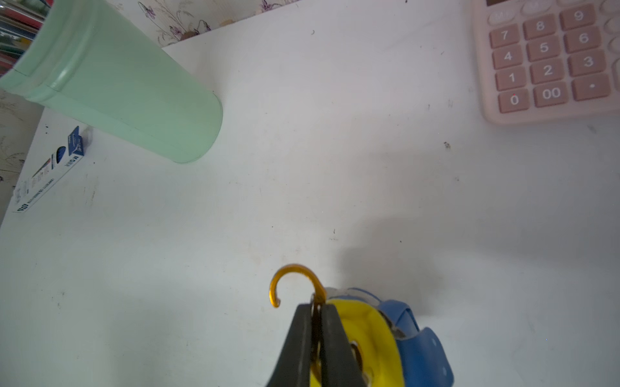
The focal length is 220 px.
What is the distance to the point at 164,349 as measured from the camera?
9.25 inches

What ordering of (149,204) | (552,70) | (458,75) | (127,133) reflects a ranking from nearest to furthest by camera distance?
(552,70), (458,75), (127,133), (149,204)

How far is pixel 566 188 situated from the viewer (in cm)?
15.0

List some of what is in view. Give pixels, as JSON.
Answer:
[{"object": "plush", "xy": [366, 324]}]

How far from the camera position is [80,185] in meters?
0.367

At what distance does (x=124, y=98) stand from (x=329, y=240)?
0.706ft

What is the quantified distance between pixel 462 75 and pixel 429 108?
0.124 ft

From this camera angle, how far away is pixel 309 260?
0.659 ft

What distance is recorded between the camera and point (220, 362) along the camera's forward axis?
210mm

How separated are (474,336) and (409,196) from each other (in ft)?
0.330

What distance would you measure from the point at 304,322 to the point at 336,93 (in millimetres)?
209

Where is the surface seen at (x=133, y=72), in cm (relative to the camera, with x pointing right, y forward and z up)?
(-15.4, 18.7, 9.6)

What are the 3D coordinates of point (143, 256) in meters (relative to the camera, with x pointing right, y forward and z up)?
(-0.215, 0.277, -0.077)

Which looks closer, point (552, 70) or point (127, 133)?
point (552, 70)

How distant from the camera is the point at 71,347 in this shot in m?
0.288

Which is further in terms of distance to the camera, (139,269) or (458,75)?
(139,269)

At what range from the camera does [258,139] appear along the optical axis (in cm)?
25.4

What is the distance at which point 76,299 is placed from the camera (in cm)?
30.6
